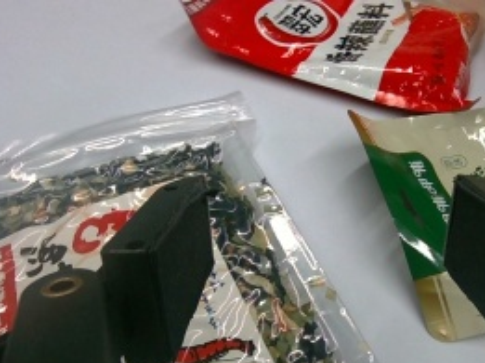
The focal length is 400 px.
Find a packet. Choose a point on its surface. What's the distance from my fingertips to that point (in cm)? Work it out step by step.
Where the fingertips would meet: at (322, 206), depth ≈ 10.8 cm
Packet: at (380, 51), depth ≈ 28.7 cm
Ahead = object depth - fingertip depth = 28.7 - 10.8 = 17.9 cm
Right of the fingertips ≈ 4.9 cm
Down from the fingertips ≈ -11.8 cm
Distance = sqrt(ahead^2 + right^2 + down^2) = sqrt(17.9^2 + 4.9^2 + (-11.8)^2) = 22.0 cm
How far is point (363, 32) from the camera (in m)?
0.314
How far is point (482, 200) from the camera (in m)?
0.095
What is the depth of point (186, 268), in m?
0.091
